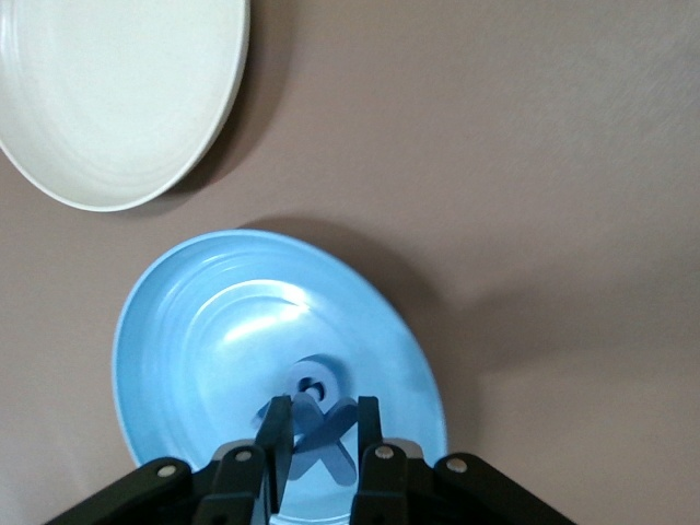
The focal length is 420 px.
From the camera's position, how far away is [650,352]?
17.7cm

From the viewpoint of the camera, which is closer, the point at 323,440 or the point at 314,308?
the point at 323,440

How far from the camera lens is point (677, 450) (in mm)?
179

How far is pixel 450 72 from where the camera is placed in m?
0.185

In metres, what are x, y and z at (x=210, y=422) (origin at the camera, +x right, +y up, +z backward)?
(-0.088, -0.099, -0.262)

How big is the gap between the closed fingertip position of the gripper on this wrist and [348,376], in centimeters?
6.0

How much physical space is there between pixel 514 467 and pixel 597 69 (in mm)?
182

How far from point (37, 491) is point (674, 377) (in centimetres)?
45.0

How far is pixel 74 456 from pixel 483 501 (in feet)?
1.132

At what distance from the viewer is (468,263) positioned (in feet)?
0.645

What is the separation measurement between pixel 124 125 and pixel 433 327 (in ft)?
0.694

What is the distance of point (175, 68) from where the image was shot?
0.230 meters

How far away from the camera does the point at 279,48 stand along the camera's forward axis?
0.210 meters

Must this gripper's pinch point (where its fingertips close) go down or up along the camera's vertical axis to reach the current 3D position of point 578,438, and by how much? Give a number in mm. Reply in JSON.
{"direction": "down", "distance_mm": 20}

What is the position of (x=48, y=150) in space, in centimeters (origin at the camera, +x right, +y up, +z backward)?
(-18.5, 7.0, -25.6)

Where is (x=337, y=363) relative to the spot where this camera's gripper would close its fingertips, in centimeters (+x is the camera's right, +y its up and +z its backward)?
(0.3, 0.7, -6.0)

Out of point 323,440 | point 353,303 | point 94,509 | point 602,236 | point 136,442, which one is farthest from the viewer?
point 136,442

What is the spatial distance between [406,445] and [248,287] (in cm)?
13.6

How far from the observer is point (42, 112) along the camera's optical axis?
260 millimetres

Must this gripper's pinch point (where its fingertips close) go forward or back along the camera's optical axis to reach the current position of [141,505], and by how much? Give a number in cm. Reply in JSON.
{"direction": "back", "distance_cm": 6.8}

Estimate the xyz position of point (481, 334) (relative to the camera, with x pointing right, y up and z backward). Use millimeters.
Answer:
(61, -33, -200)

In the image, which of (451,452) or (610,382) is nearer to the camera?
(610,382)

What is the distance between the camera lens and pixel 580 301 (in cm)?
18.3

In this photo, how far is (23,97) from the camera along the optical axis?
26.0 cm

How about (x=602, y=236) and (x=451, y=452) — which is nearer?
(x=602, y=236)

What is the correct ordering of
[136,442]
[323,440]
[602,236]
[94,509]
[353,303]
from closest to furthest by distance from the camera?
[94,509] < [323,440] < [602,236] < [353,303] < [136,442]

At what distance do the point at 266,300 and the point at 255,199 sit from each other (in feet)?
0.181
